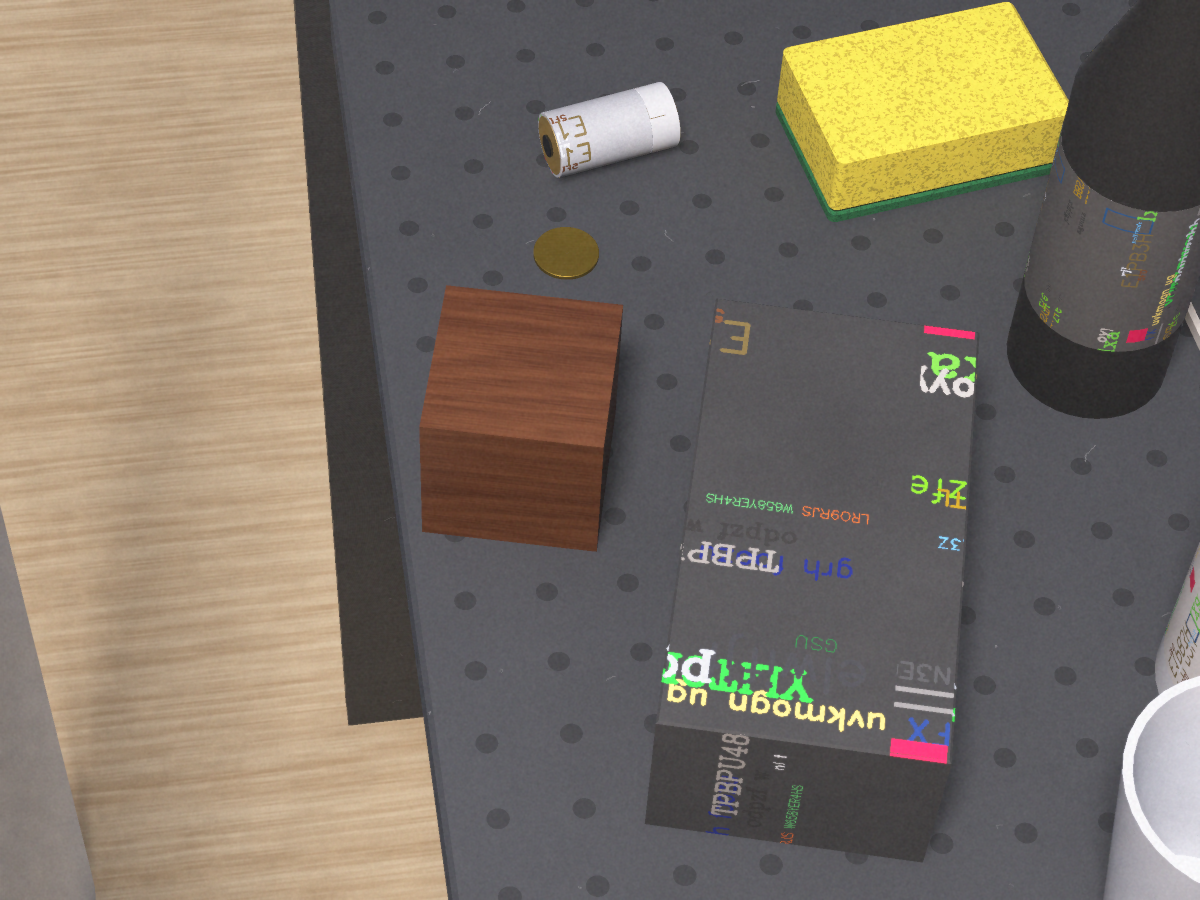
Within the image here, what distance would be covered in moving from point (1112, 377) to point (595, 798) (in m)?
0.248

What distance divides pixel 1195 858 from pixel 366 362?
0.706m

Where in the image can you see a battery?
(609, 129)

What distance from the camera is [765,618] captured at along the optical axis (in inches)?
33.36

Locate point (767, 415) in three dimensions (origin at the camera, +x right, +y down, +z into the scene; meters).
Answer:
(0.056, -0.012, 0.895)

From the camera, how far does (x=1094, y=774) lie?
0.895 metres

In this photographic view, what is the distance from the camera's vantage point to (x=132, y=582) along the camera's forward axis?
1.846 meters

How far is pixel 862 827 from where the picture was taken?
85.8cm

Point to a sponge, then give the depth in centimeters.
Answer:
[920,110], 102.2 centimeters

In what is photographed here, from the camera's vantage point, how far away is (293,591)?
6.057ft

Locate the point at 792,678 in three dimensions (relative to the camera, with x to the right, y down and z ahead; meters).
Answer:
(0.060, 0.071, 0.834)

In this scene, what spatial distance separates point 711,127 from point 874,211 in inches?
3.00

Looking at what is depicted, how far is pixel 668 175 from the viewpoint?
104.6 cm

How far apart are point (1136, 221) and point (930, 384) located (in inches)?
3.45

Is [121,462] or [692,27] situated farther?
[121,462]

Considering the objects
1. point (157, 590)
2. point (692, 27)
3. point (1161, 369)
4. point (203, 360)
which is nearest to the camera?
point (1161, 369)

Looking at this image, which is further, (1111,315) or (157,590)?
(157,590)

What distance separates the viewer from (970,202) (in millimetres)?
1044

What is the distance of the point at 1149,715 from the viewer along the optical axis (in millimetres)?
799
